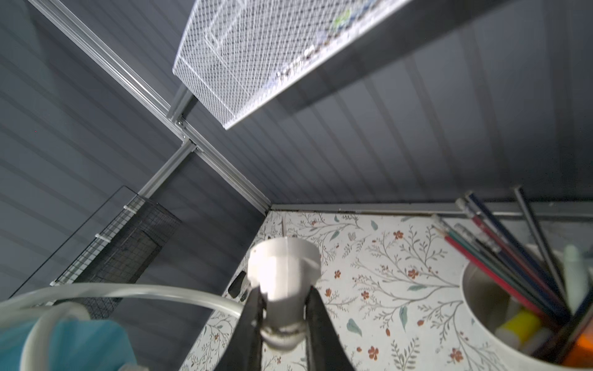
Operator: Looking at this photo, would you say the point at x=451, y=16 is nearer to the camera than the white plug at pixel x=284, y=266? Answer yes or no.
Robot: No.
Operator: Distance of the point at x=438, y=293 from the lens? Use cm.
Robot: 31.0 cm.
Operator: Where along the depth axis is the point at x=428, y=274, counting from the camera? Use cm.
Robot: Roughly 33.2 cm.
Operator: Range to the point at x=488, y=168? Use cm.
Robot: It's 30.9 cm away.
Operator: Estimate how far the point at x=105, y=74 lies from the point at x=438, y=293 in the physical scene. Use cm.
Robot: approx 93.3 cm
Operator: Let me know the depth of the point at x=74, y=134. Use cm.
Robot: 55.9 cm or so.
